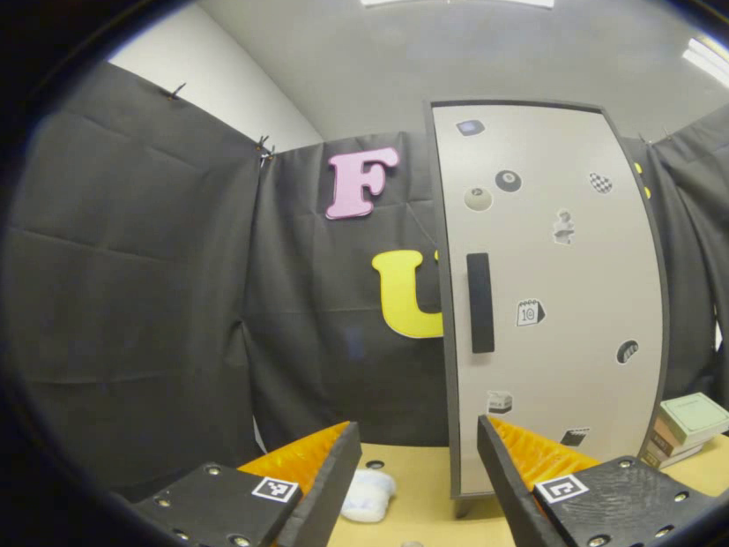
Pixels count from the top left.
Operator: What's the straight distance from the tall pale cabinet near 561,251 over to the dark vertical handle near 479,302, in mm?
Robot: 163
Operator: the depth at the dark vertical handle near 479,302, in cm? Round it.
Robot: 37
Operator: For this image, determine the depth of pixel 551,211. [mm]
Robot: 366
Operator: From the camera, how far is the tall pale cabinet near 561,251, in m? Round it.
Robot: 0.35
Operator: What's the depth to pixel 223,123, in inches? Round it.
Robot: 39
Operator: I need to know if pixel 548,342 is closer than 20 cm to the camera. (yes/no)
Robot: No
